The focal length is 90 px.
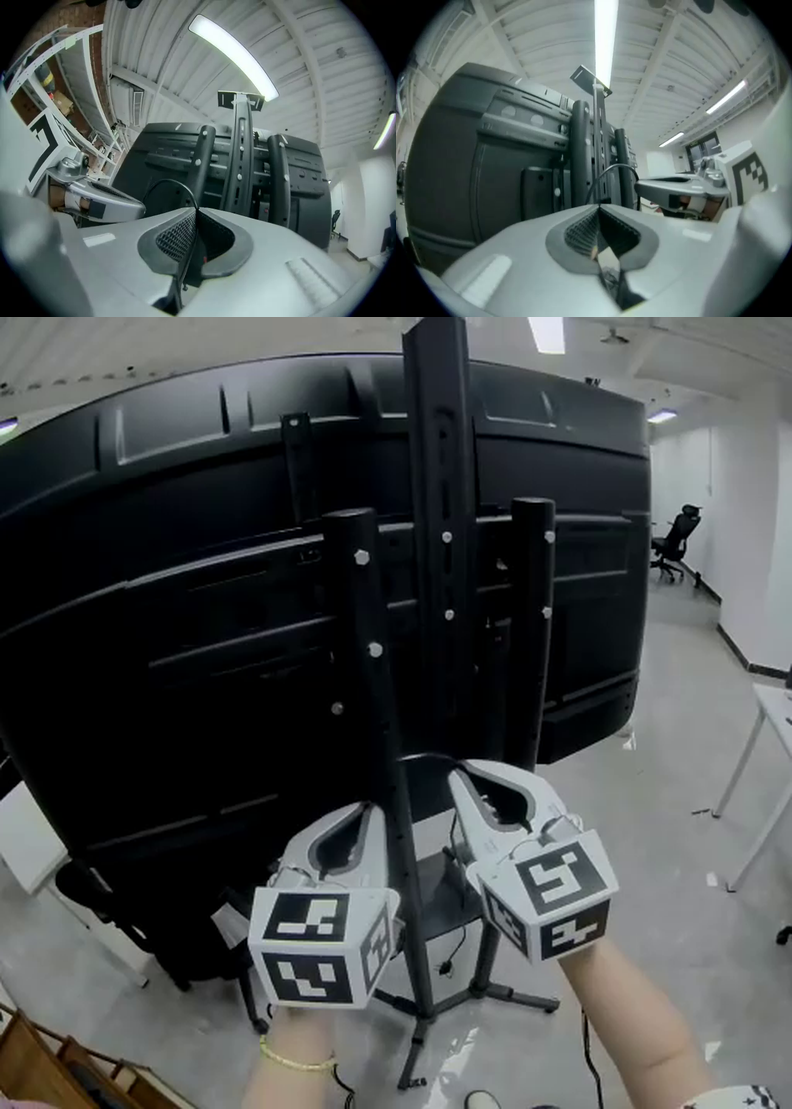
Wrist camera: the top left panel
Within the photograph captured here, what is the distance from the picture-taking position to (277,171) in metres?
0.194

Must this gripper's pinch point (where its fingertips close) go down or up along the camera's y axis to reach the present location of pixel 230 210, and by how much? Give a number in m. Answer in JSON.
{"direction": "down", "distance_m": 0.072}

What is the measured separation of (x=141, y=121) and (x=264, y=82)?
3055 mm

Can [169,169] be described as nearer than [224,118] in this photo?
Yes

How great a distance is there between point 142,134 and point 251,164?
2.019 feet

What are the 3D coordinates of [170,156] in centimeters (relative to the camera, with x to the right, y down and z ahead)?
(-9.6, -0.8, 30.7)

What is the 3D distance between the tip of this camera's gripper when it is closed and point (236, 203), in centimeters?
15.6

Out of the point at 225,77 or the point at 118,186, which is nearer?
the point at 118,186

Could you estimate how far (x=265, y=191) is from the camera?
0.219 m

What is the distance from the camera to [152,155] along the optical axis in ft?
1.048

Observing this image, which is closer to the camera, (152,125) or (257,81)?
(152,125)

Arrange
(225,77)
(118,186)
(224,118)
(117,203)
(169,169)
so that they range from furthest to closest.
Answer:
1. (224,118)
2. (225,77)
3. (118,186)
4. (169,169)
5. (117,203)

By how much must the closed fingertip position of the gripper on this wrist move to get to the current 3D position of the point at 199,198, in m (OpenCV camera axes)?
(0.008, 0.032, 0.088)

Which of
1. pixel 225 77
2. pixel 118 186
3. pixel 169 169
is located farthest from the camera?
pixel 225 77

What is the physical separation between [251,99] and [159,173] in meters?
0.583

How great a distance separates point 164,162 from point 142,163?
0.205m

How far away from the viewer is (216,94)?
4.484 ft

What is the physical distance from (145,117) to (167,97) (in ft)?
4.380

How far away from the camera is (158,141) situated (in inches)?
14.01

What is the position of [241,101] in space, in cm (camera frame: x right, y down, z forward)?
(18.9, -25.7, 35.9)

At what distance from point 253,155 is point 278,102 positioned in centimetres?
166.2

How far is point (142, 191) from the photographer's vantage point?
34.6 centimetres

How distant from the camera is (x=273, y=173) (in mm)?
202

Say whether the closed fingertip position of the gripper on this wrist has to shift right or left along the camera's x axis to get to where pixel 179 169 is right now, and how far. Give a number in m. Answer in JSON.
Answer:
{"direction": "left", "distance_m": 0.054}

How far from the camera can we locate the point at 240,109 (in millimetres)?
341

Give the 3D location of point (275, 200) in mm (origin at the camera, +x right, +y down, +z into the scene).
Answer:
(175, 95, 169)

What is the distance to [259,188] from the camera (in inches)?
8.83
